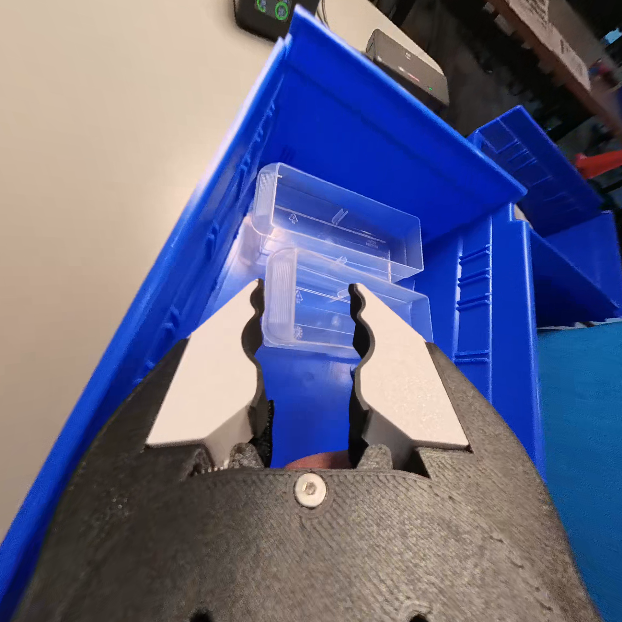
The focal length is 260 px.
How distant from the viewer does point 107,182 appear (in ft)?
0.602

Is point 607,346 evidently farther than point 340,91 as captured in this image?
Yes

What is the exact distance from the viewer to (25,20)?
186 mm

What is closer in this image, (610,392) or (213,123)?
(213,123)

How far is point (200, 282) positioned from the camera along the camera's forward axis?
0.144 m

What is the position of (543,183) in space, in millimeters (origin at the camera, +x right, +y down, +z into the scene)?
(391, -215, 440)

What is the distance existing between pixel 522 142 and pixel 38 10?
56.0 cm

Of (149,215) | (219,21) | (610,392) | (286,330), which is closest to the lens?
(286,330)

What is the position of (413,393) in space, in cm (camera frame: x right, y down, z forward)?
(3.0, 2.4, 7.5)

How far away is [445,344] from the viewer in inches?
8.54

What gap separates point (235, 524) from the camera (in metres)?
0.046

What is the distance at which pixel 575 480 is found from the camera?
303mm

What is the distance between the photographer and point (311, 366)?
0.213m

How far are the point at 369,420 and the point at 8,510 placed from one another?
19.1cm

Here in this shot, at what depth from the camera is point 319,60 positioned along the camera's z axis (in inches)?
6.70

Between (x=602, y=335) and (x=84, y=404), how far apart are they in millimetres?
537

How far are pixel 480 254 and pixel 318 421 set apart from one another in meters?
0.194

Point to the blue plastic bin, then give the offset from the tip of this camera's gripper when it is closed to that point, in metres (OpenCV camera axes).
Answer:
(336,128), offset (0.022, -0.128, 0.051)
